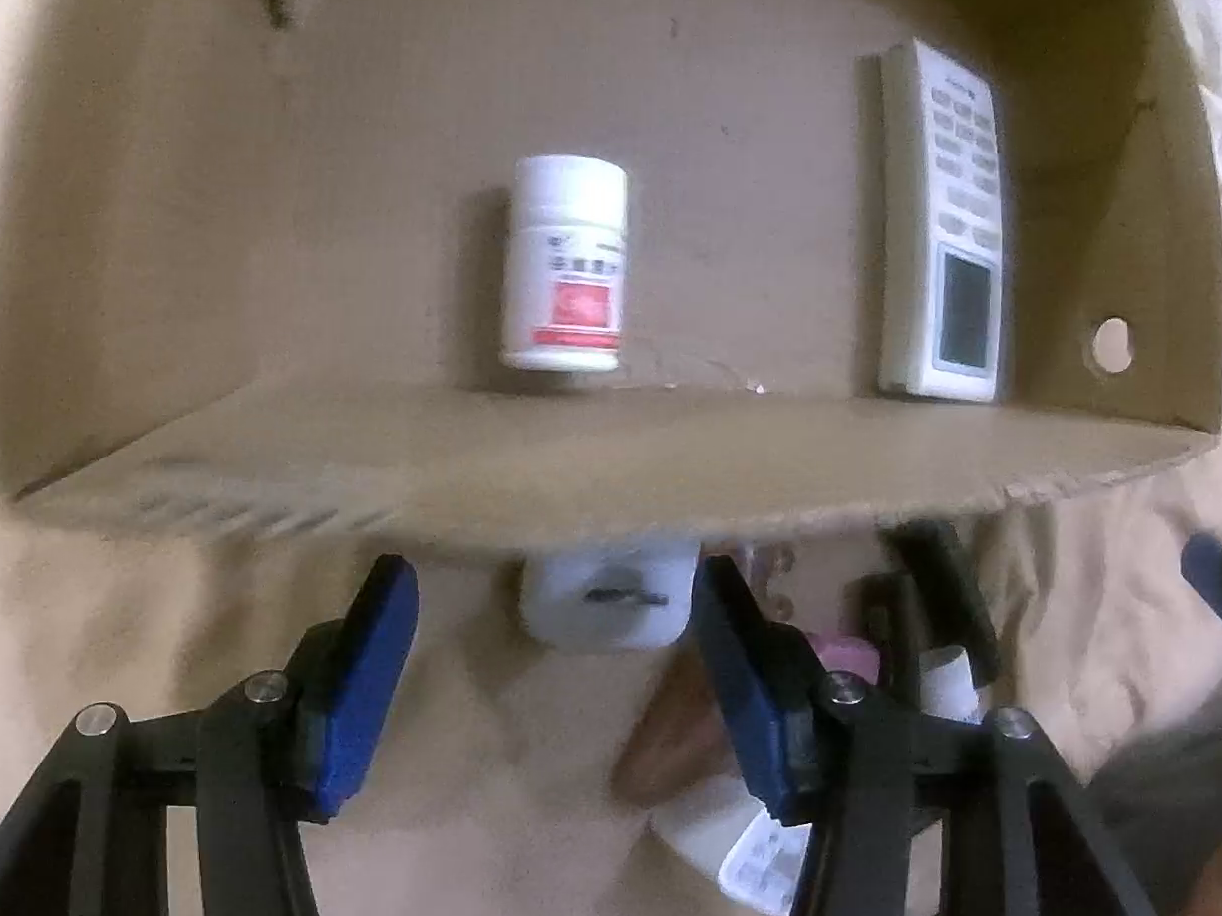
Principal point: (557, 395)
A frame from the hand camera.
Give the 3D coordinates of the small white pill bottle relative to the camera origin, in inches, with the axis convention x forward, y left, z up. (5.1, -0.1, 1.8)
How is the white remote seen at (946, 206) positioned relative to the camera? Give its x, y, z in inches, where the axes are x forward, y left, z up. (6.3, -5.0, 2.5)
